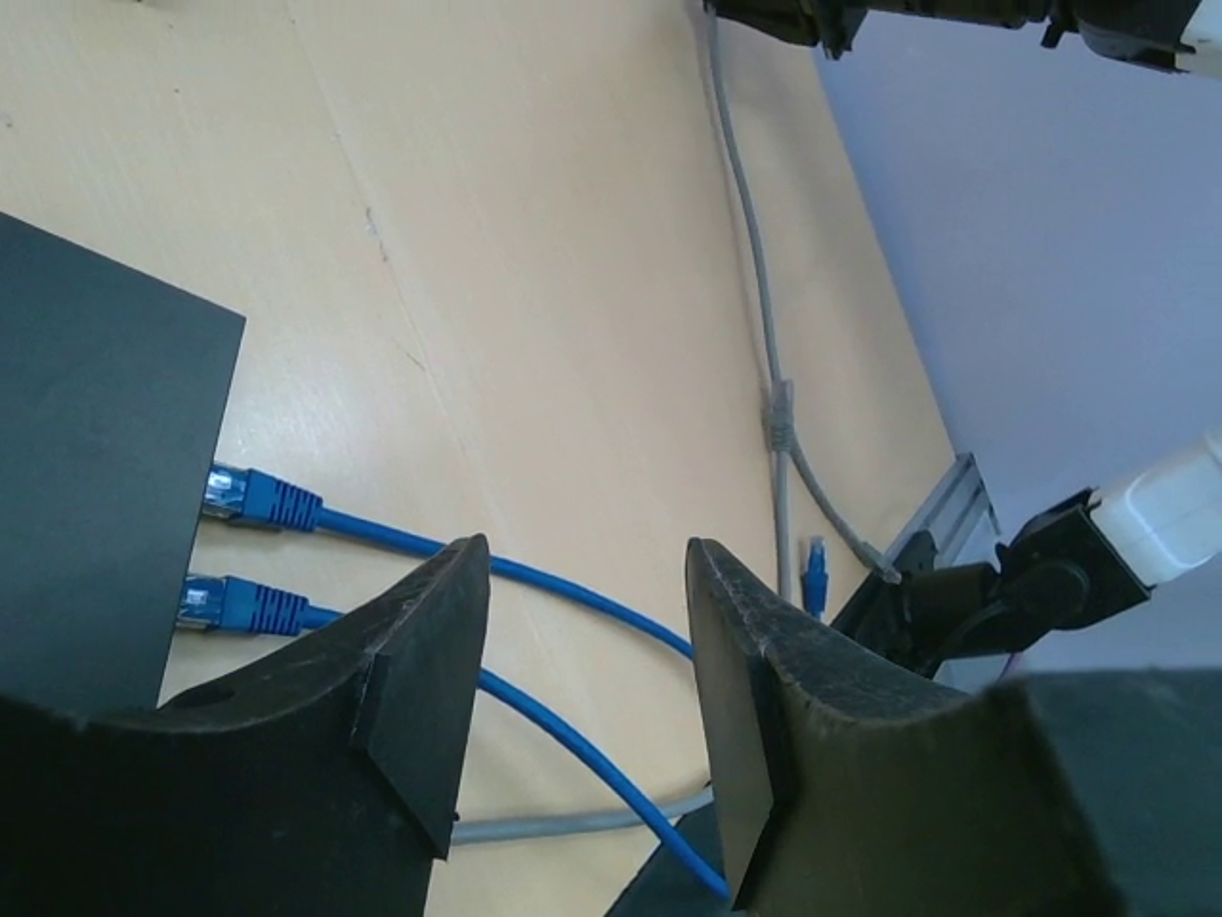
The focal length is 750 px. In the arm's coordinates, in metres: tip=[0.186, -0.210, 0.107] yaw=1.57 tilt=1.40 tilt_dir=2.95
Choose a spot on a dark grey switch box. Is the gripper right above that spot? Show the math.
Dark grey switch box: at (117, 362)
Where the gripper would land: (331, 627)
Offset right in the picture ≈ -0.073 m
Offset up in the picture ≈ 0.043 m
Picture right, in the arm's axes = (cos(yaw), sin(yaw)) = (cos(1.57), sin(1.57)) = (0.001, 1.000)
Picture up, in the arm's axes = (-sin(yaw), cos(yaw)) = (-1.000, 0.001)
Move = offset right × picture right + offset up × picture up = -0.073 × (0.001, 1.000) + 0.043 × (-1.000, 0.001) = (-0.043, -0.073) m
Target = tip + move = (0.186, -0.210) + (-0.043, -0.073) = (0.143, -0.283) m
Distance to move = √((-0.043)² + (-0.073)²) = 0.085 m
Lined up (within 0.02 m)? 0.085 ≥ 0.02, so no
